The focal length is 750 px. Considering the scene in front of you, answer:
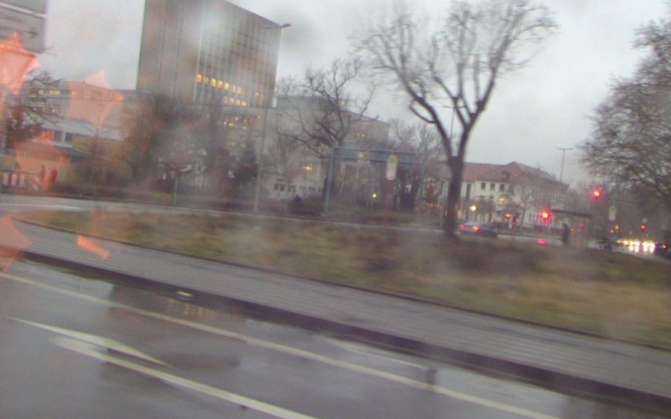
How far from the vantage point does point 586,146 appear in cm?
6321

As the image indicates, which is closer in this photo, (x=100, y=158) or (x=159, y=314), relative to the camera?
(x=159, y=314)

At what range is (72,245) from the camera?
15290 mm

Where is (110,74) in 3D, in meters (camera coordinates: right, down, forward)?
(-5.19, -3.00, 17.73)

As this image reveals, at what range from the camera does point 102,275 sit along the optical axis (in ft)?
41.0

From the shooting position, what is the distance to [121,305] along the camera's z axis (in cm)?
972

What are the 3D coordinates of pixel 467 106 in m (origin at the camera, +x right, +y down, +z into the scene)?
(5.63, -4.22, 31.90)

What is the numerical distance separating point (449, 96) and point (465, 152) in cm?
227

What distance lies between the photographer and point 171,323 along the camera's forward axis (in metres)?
9.02

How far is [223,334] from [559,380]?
3.82 meters

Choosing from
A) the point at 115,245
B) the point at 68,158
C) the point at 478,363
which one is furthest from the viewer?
the point at 68,158

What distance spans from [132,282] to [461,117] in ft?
68.4

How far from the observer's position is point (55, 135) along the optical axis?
57.2 ft

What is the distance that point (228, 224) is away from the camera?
71.3 ft

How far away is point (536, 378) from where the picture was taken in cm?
841

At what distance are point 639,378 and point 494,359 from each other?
1634mm

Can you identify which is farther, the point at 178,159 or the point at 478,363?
the point at 178,159

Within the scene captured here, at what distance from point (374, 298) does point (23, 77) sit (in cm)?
987

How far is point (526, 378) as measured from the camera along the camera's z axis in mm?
8341

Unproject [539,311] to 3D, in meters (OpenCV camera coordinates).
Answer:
(3.37, 1.61, 12.27)

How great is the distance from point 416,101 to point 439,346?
2133 centimetres

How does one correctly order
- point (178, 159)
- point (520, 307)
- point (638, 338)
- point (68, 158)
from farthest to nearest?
point (178, 159) → point (68, 158) → point (520, 307) → point (638, 338)

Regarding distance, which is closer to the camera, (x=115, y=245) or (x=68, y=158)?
(x=115, y=245)
